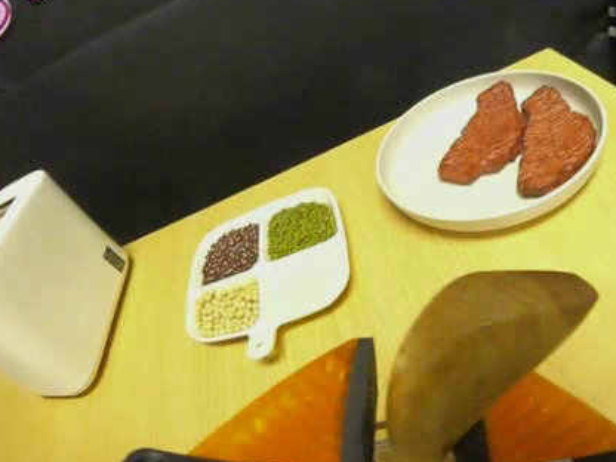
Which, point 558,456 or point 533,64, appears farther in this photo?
point 533,64

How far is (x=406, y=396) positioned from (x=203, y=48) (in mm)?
549

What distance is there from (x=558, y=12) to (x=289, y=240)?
601 mm

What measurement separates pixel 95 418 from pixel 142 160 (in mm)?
384

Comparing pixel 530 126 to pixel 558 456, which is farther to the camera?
pixel 530 126

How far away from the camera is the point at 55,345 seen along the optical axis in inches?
15.26

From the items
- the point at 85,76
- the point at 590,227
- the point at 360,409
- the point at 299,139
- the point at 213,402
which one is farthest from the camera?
the point at 299,139

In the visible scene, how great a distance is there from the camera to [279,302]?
367 millimetres

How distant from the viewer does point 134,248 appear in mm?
571

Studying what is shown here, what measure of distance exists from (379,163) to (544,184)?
146mm

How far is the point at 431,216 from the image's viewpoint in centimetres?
33.5

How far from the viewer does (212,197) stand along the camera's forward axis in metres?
0.671

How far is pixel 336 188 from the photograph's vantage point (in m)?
0.458

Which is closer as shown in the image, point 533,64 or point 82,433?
point 82,433

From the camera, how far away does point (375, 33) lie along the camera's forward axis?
57.2cm

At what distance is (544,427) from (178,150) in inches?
23.45

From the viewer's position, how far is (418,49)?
599 mm

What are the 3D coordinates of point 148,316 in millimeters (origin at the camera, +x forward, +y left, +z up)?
(454, 161, -102)

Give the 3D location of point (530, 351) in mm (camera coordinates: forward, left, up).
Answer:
(82, -41, -28)

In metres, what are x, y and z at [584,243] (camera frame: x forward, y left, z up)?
(0.284, -0.185, -0.017)

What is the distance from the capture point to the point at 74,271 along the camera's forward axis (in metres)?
0.447

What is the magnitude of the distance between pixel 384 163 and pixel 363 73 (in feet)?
0.848

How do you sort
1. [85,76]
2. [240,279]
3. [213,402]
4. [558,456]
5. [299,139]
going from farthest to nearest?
[299,139]
[85,76]
[240,279]
[213,402]
[558,456]
